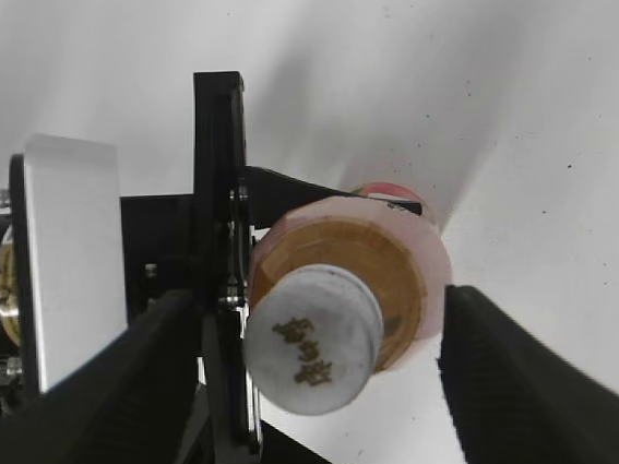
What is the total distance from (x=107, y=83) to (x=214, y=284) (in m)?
0.219

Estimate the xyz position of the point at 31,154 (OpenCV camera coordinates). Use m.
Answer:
(-0.071, -0.020, 0.140)

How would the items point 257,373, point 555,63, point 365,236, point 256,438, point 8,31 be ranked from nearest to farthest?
1. point 257,373
2. point 365,236
3. point 256,438
4. point 555,63
5. point 8,31

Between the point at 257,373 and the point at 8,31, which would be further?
the point at 8,31

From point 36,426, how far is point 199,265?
0.398 feet

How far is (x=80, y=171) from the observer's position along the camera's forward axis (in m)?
0.143

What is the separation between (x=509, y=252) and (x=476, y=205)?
0.033 meters

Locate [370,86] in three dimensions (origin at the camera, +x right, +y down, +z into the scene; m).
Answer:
(0.037, -0.087, 0.318)

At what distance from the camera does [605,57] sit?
28.5 centimetres

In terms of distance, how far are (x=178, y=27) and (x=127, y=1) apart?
0.130 feet

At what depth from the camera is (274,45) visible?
12.94 inches

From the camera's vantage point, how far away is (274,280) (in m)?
0.163

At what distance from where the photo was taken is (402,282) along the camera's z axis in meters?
0.157

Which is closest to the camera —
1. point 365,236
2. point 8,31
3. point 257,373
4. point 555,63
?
point 257,373

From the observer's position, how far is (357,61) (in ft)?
1.044

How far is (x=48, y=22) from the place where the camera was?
0.363 metres

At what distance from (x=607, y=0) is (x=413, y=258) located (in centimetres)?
21.8

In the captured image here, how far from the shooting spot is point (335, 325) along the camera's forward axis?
0.118 metres

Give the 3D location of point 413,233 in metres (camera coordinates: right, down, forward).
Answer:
(0.035, 0.000, 0.178)

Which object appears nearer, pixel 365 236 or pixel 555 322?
pixel 365 236

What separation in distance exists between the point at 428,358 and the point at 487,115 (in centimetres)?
15.1

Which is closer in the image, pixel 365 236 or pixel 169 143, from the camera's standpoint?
pixel 365 236

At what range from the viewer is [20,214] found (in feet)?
0.460
